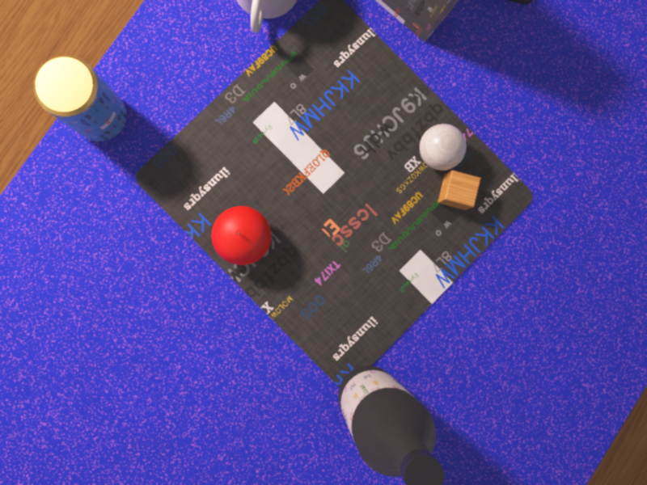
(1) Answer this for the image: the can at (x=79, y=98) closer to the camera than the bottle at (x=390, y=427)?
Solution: No.
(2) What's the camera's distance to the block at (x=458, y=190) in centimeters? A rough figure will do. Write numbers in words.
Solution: Seventy-three centimetres.
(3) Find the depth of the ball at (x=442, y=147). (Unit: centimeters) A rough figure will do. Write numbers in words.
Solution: Seventy-one centimetres.
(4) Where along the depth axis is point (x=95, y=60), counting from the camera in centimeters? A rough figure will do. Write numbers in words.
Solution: One hundred fifty-four centimetres.
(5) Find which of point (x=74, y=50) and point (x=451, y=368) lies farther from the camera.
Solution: Point (x=74, y=50).
